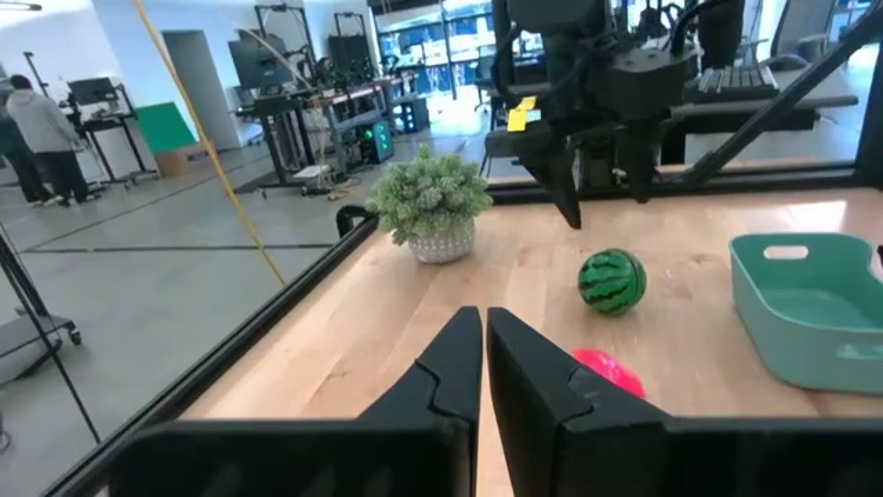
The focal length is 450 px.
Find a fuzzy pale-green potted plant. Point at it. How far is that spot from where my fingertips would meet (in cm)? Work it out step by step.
Where the fingertips would meet: pixel (486, 331), depth ≈ 11.0 cm
Fuzzy pale-green potted plant: pixel (428, 200), depth ≈ 52.2 cm
Forward = object depth - fingertip depth = 52.2 - 11.0 = 41.2 cm
Right of the fingertips ≈ -2.9 cm
Down from the fingertips ≈ -8.0 cm
Straight-line distance = √(forward² + right² + down²) = √(41.2² + (-2.9)² + (-8.0)²) = 42.1 cm
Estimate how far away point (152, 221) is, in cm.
428.8
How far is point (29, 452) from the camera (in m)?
1.594
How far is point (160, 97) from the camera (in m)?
5.565
